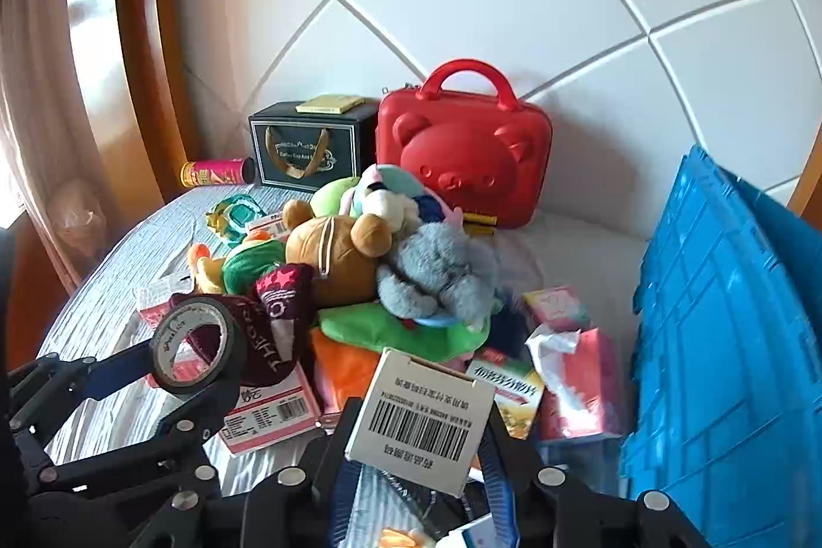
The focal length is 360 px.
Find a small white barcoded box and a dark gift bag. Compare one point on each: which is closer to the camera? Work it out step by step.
Small white barcoded box: pixel (418, 424), depth ≈ 8.1 cm
Dark gift bag: pixel (307, 149), depth ≈ 64.4 cm
Compare the depths: 8.1 < 64.4
Answer: small white barcoded box
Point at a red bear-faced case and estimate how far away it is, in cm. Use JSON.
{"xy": [465, 149], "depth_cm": 52.5}
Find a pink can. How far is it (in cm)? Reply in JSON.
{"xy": [216, 173], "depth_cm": 73.1}
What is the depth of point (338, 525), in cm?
7.0
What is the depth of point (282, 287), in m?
0.35
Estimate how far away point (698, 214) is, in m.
0.27
